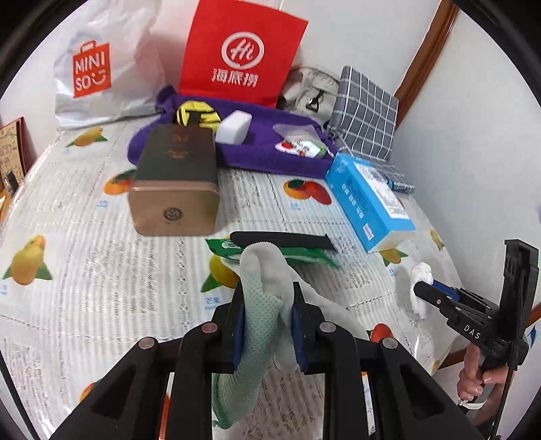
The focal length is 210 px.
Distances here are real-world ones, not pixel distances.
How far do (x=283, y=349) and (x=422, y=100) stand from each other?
2.850 ft

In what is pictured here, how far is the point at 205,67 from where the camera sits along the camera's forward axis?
299mm

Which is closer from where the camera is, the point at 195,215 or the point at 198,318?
the point at 198,318

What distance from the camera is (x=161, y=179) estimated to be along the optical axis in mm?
149

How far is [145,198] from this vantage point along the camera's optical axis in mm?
146

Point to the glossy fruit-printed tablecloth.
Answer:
[84,216]

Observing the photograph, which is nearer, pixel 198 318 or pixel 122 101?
pixel 198 318

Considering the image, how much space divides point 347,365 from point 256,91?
479 mm

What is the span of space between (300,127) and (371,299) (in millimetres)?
361

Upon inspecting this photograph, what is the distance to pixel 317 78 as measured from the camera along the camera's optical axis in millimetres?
382

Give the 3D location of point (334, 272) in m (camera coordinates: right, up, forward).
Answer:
(0.078, -0.043, 0.230)

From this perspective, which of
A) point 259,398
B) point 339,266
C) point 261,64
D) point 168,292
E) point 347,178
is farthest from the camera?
point 261,64

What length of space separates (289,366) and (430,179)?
73.4cm

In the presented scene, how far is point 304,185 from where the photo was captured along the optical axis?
31.5 cm

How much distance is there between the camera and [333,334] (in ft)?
0.22

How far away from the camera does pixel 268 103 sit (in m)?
0.41

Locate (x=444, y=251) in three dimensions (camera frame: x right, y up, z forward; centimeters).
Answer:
(44.7, -4.0, 38.2)

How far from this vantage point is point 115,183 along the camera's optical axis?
203mm

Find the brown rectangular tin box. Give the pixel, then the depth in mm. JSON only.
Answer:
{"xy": [176, 182], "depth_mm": 152}
